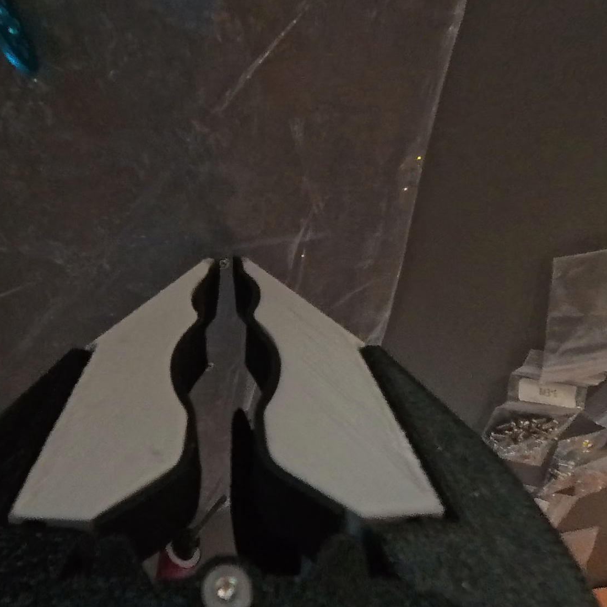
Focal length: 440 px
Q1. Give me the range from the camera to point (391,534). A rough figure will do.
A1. about 6 cm

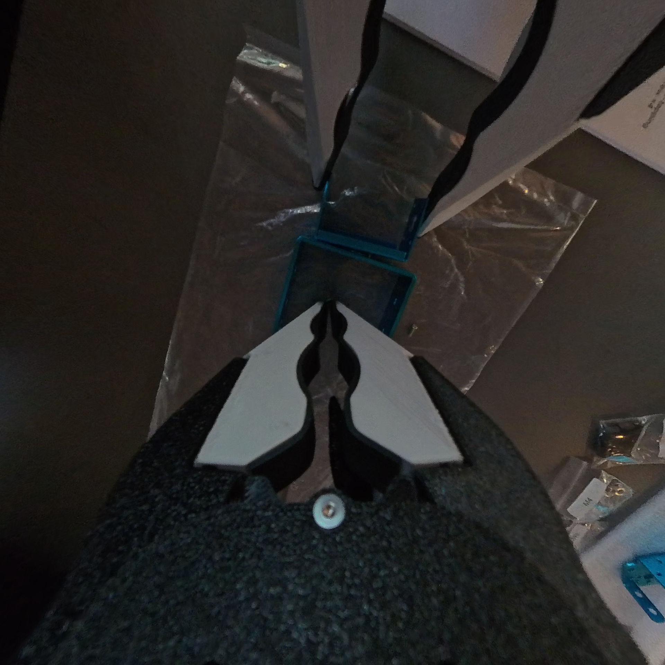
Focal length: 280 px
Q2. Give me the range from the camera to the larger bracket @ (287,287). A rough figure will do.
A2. about 14 cm

